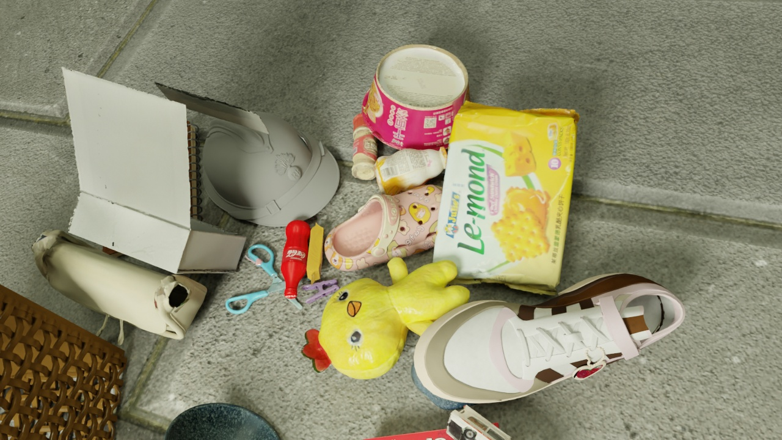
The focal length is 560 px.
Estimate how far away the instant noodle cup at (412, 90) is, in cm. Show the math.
Edge pixels: (437, 47), (393, 148)
True size ≈ 16.8 cm
Size in pixels = √((437 − 393)² + (148 − 47)²) = 110 px
Distance = focal length × true size / size in pixels = 560 × 16.8 / 110 = 85.5 cm
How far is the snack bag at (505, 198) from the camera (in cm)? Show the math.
Edge pixels: (536, 108), (512, 288)
True size ≈ 23.3 cm
Size in pixels = √((536 − 512)² + (288 − 108)²) = 182 px
Distance = focal length × true size / size in pixels = 560 × 23.3 / 182 = 71.7 cm
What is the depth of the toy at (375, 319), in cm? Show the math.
Edge pixels: (317, 372), (444, 260)
True size ≈ 20.5 cm
Size in pixels = √((444 − 317)² + (372 − 260)²) = 169 px
Distance = focal length × true size / size in pixels = 560 × 20.5 / 169 = 67.9 cm
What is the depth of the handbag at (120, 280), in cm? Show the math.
Edge pixels: (32, 251), (198, 312)
True size ≈ 23.5 cm
Size in pixels = √((198 − 32)² + (312 − 251)²) = 177 px
Distance = focal length × true size / size in pixels = 560 × 23.5 / 177 = 74.4 cm
